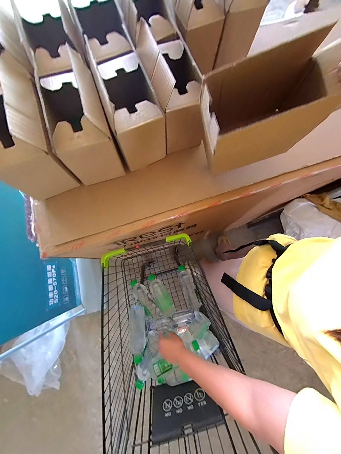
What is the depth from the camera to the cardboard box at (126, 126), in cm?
46.0
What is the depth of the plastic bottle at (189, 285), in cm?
75.8
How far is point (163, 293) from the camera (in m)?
0.706
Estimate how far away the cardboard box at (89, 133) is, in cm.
43.9
